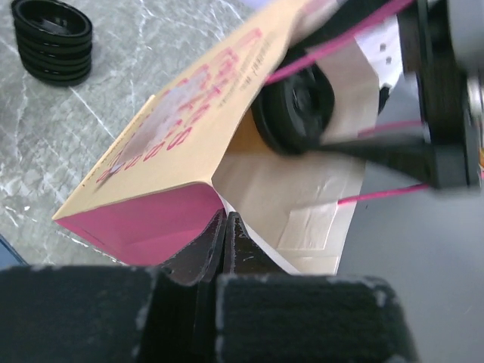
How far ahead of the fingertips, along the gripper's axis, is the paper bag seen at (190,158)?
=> 2.1 cm
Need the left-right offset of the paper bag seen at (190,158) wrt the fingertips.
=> left by 1.9 cm
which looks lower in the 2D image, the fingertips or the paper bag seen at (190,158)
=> the fingertips
